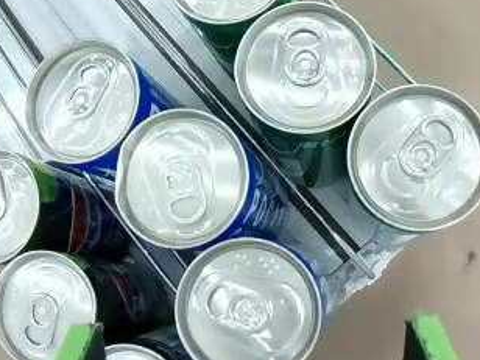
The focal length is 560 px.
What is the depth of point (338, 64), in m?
0.20
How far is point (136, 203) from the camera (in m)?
0.20
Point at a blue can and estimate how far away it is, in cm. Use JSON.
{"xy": [89, 95], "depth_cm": 21.6}
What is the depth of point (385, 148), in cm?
19.2
